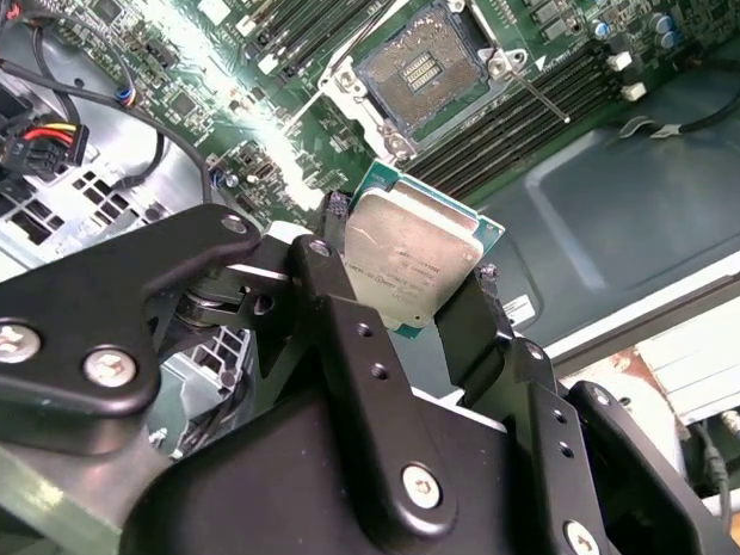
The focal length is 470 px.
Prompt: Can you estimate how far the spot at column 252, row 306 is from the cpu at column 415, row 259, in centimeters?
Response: 5.9 cm.

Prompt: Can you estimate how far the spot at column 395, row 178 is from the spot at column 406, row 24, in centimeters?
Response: 15.1 cm.

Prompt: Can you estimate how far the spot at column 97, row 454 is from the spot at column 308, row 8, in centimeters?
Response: 24.8 cm.

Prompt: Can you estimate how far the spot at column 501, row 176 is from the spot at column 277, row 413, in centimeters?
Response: 26.3 cm.

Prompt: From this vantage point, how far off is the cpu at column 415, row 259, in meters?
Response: 0.148 m.

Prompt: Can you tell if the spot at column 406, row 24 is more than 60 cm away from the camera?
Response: No.

